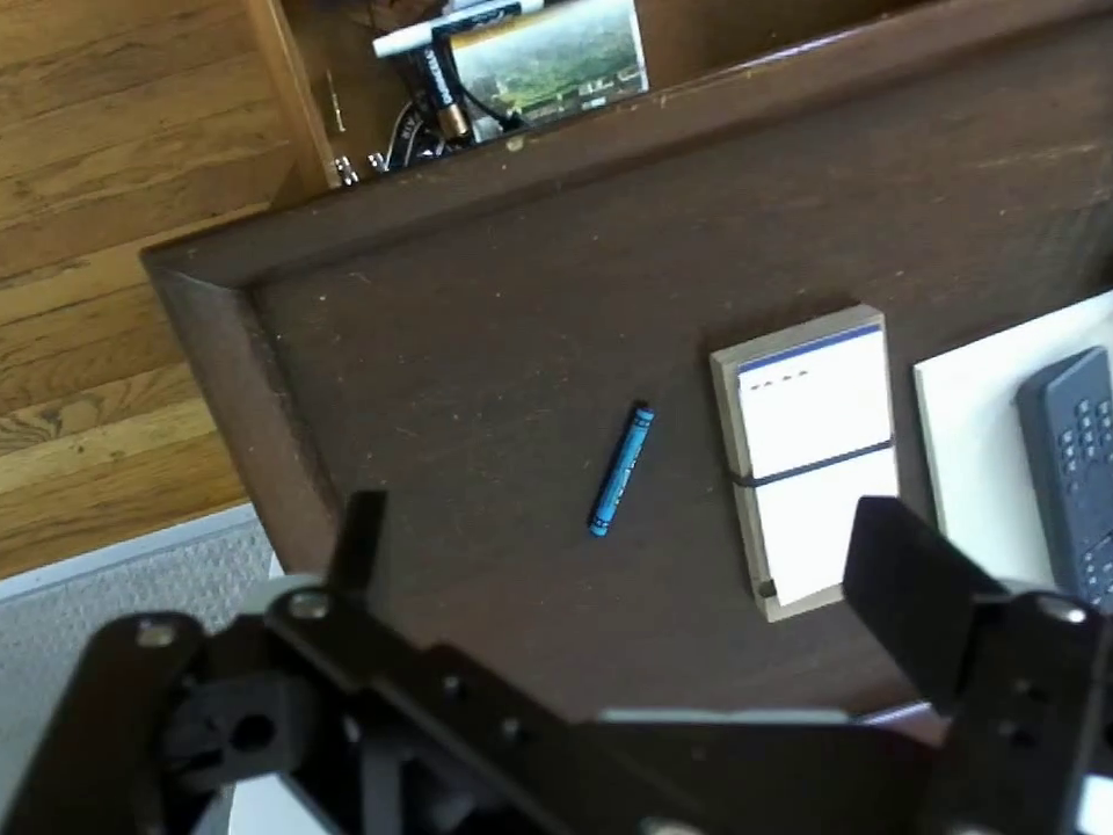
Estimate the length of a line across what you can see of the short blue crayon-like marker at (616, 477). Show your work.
Actual span ≈ 7.8 cm
Edges: (593, 536), (647, 403)
Span in pixels = √((647 - 593)² + (536 - 403)²) = 144 px
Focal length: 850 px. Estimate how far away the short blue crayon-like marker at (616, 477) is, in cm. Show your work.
Distance from the camera = focal length × actual span / span in pixels = 850 × 7.8 / 144 = 46.0 cm
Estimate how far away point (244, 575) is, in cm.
120.8
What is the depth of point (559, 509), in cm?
45.0
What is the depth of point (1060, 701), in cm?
9.0
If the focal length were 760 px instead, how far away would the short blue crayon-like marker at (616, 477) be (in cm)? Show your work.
Distance from the camera = focal length × actual span / span in pixels = 760 × 7.8 / 144 = 41.2 cm
